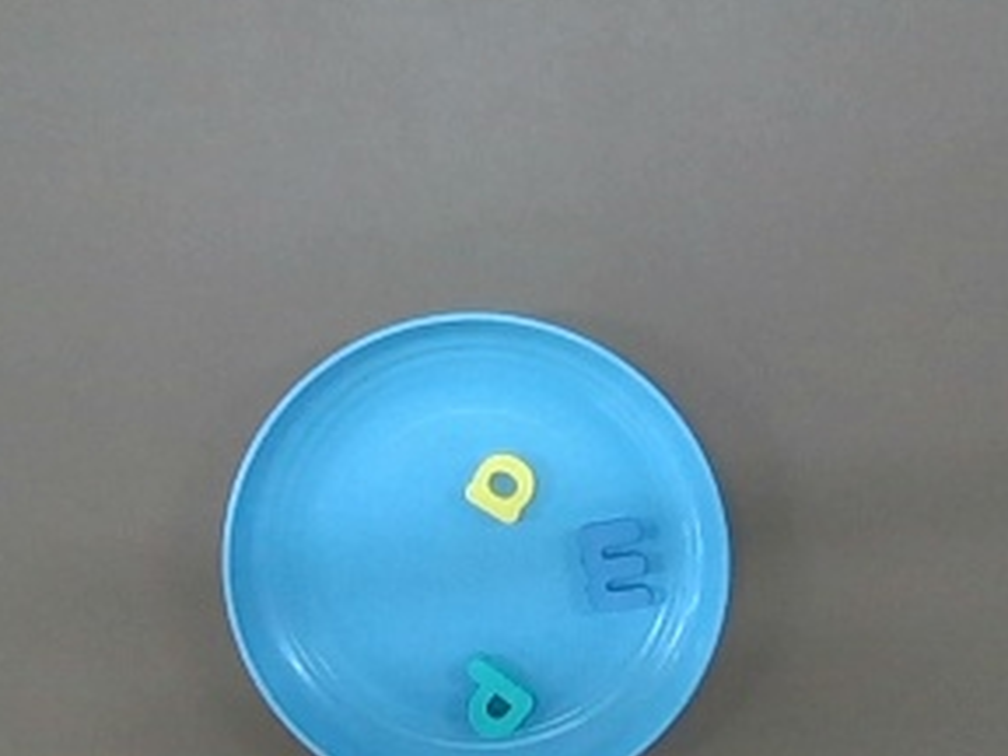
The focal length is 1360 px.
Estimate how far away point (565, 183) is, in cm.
54.3
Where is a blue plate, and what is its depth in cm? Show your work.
Location: (474, 537)
Endpoints: (300, 385), (654, 739)
Span in the image = √((654 - 300)² + (739 - 385)²) = 501 px
Physical span ≈ 19.7 cm
Depth = focal length × physical span / span in the image = 1360 × 19.7 / 501 = 53.5 cm
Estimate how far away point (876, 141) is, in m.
0.539
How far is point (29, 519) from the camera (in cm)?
55.7
